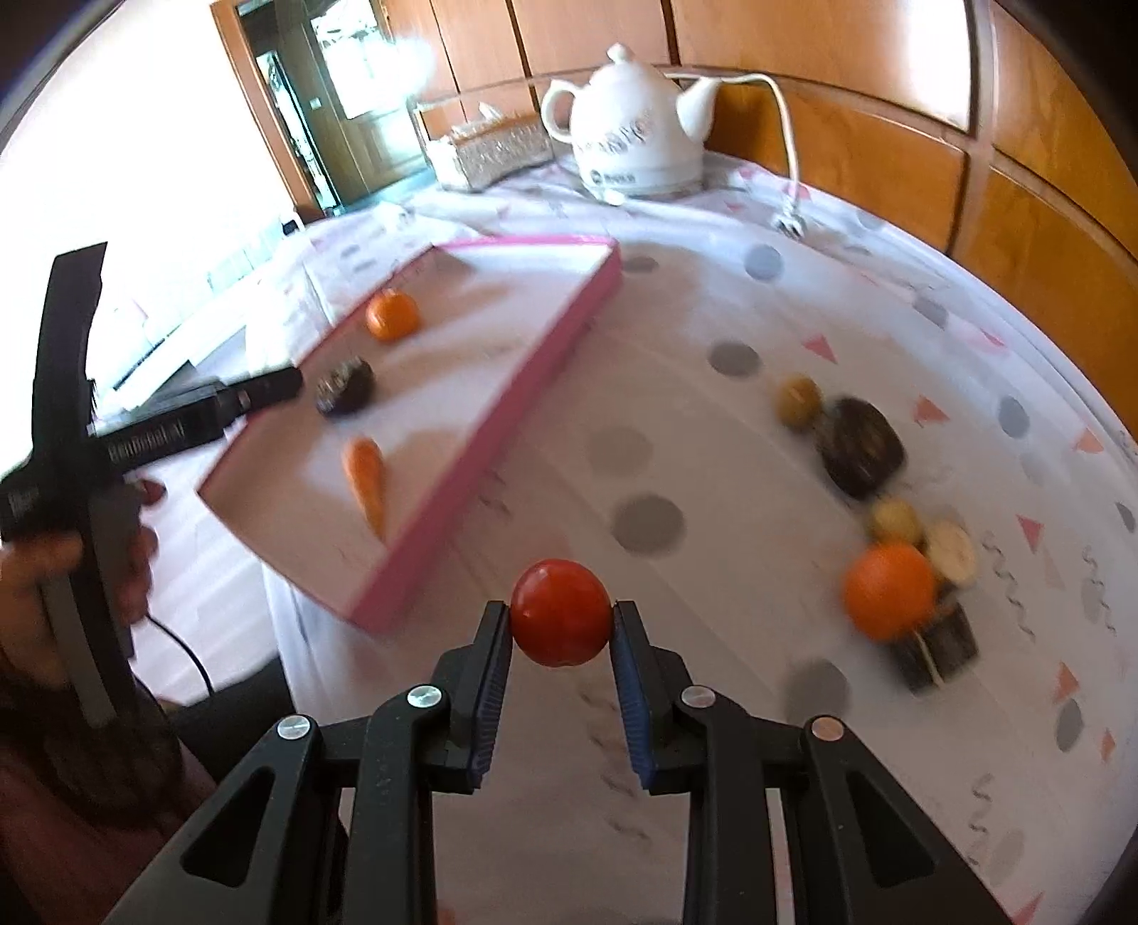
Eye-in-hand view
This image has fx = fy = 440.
For a person facing the camera, which one is on their left, the orange seen at (890,585) or the carrot?
a) the carrot b) the orange

b)

To crop away whatever lies beyond the carrot, on the side opposite the red tomato seen at (559,605), which edge of the image would you trim, left or right?
a) right b) left

b)

If the image were rotated 90 degrees counterclockwise, would the red tomato seen at (559,605) be below or above the orange seen at (890,585)?
a) above b) below

b)

